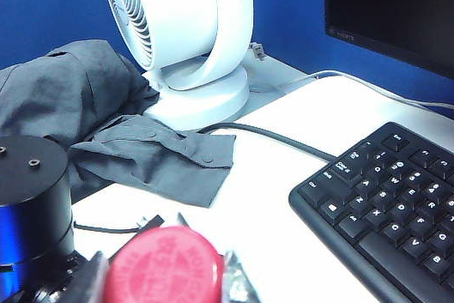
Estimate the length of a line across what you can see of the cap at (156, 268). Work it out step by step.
Real span ~ 2.7 cm
Edges: (109, 268), (224, 268)
Apparent span = 224 - 109 = 115 px
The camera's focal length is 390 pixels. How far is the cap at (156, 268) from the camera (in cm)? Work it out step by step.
Distance from the camera = focal length * real span / apparent span = 390 * 2.7 / 115 = 9.2 cm
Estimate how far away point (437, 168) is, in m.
0.360
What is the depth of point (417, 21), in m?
0.315
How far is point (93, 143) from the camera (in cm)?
45.8
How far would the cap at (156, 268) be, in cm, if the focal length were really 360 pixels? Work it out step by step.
Distance from the camera = focal length * real span / apparent span = 360 * 2.7 / 115 = 8.5 cm
